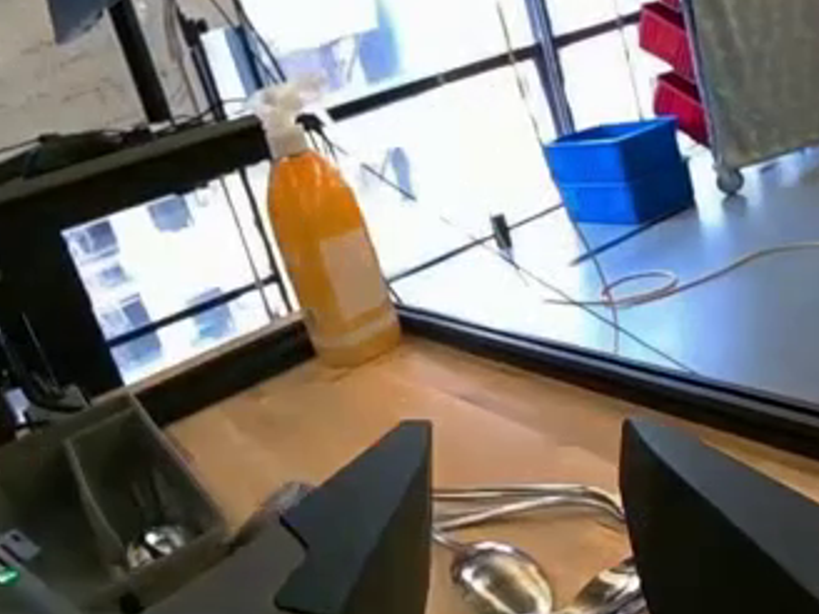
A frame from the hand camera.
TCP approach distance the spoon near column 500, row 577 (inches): 9
